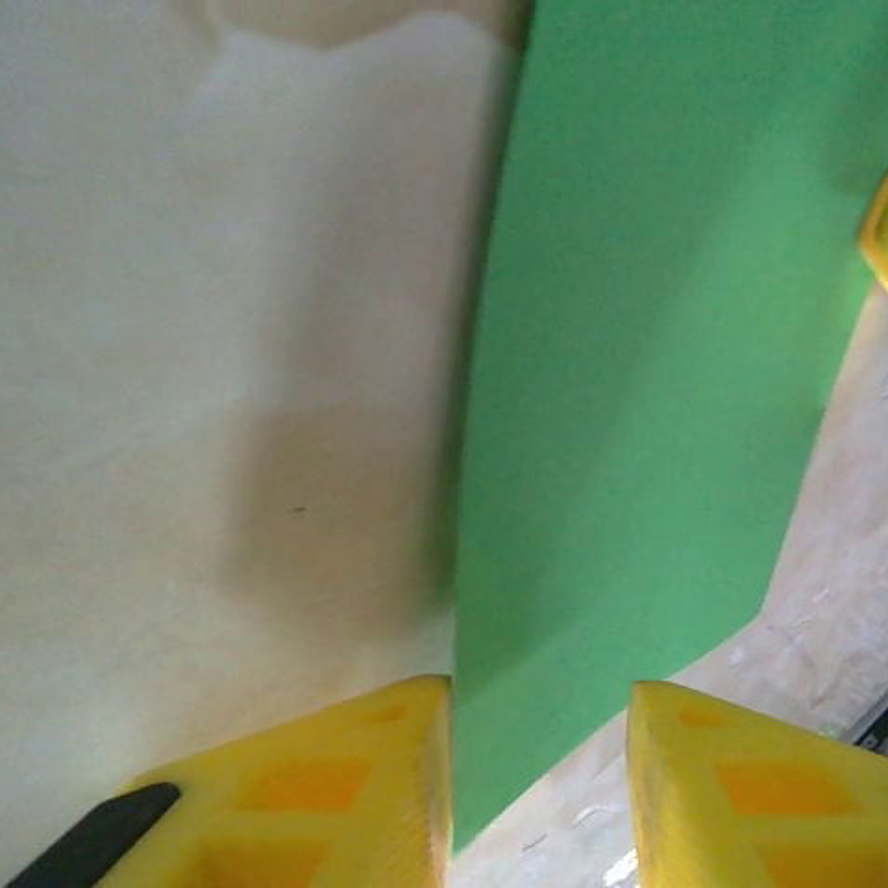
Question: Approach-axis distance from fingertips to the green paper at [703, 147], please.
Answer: Around 1.0 in forward.

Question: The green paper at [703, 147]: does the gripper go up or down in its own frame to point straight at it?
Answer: It's up.

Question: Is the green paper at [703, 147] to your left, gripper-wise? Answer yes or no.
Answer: no

